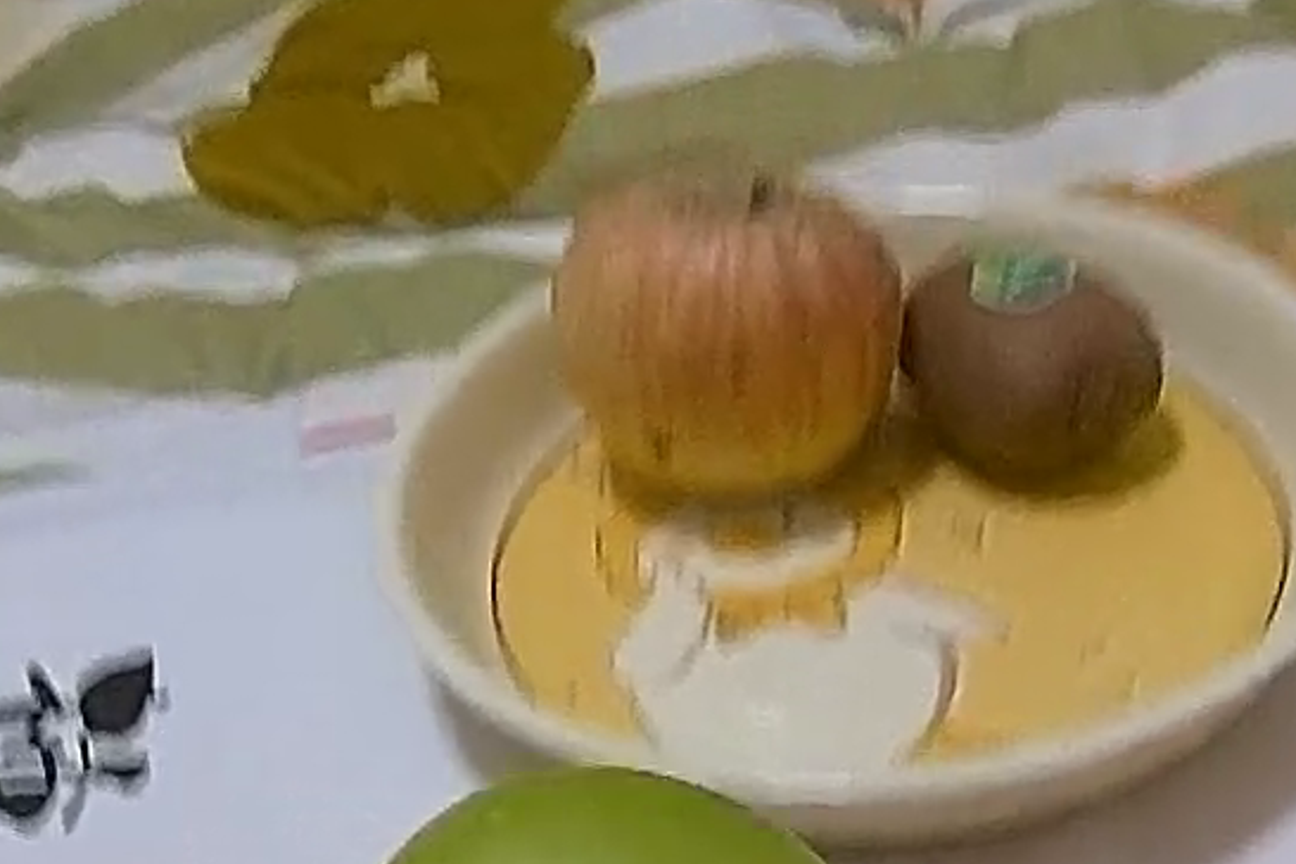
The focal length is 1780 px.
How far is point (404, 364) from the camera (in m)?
0.838
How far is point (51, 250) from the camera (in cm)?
96.4
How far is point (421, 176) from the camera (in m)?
0.950
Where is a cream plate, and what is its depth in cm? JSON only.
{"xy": [898, 658], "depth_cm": 33.3}
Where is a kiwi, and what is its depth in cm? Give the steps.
Location: (1031, 369)
Edge pixels: (933, 268), (1115, 449)
Size in pixels = √((1115 − 933)² + (449 − 268)²) = 257 px
Physical size ≈ 5.4 cm
Distance = focal length × physical size / size in pixels = 1780 × 5.4 / 257 = 37.4 cm
